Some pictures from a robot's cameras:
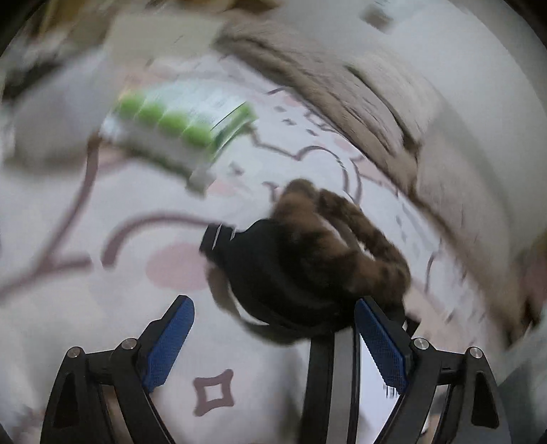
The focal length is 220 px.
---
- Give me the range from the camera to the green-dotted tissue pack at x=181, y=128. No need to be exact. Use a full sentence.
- In this image, the depth of the green-dotted tissue pack at x=181, y=128 is roughly 16 centimeters.
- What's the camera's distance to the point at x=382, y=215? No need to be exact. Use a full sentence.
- The point at x=382, y=215 has a depth from the camera of 37 centimeters.
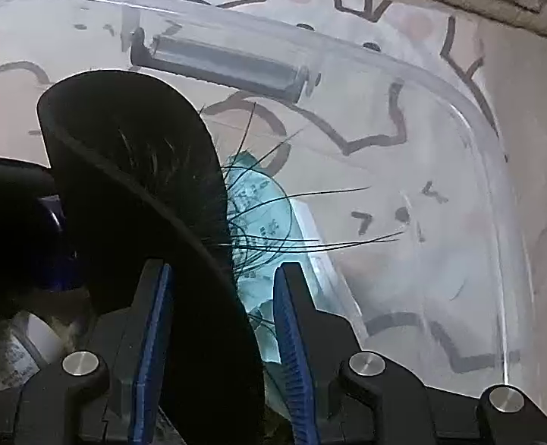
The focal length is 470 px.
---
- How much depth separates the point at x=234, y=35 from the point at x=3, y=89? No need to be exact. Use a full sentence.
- Relative to the camera, the point at x=3, y=89 is deeper than the point at x=234, y=35 by 19 centimeters.
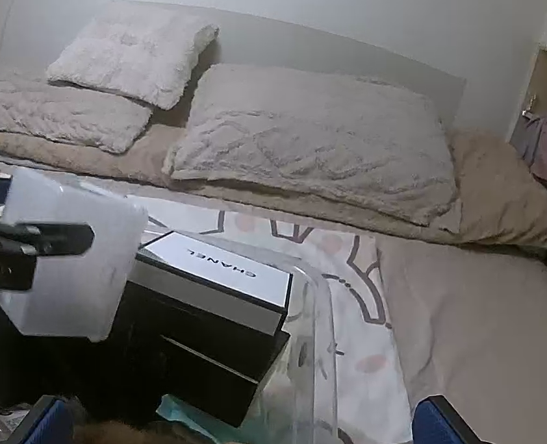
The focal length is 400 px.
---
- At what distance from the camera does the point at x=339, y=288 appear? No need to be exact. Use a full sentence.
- Relative to the camera, the point at x=339, y=288 sits at a depth of 66 centimeters.
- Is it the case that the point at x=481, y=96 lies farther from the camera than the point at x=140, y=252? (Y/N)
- Y.
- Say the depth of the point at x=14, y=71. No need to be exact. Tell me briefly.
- The point at x=14, y=71 sits 95 centimeters from the camera.
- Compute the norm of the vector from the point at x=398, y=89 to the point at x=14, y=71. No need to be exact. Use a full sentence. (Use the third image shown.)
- A string stretched from the point at x=398, y=89 to the point at x=14, y=71 would measure 111 centimeters.
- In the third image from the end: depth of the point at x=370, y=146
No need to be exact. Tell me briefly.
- The depth of the point at x=370, y=146 is 56 centimeters.
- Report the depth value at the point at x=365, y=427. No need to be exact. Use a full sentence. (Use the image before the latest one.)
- Looking through the camera, the point at x=365, y=427 is about 7 centimeters away.
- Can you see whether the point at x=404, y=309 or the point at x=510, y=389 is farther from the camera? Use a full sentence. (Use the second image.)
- Of the point at x=404, y=309 and the point at x=510, y=389, the one with the larger depth is the point at x=404, y=309.
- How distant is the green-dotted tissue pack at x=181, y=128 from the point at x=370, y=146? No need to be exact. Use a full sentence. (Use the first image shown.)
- The estimated distance from the green-dotted tissue pack at x=181, y=128 to the point at x=370, y=146 is 55 centimeters.
